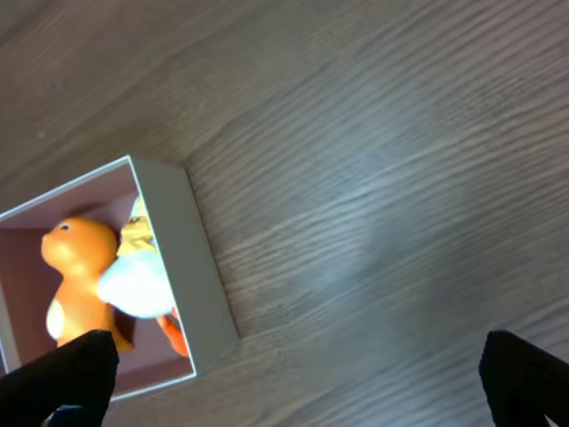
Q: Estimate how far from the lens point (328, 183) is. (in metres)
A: 0.370 metres
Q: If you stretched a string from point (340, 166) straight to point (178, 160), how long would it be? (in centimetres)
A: 17.5 centimetres
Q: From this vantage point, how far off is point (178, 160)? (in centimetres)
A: 41.6 centimetres
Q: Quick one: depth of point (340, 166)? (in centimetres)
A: 36.7 centimetres
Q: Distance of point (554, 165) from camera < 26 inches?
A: yep
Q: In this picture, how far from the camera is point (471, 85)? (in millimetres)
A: 336 millimetres
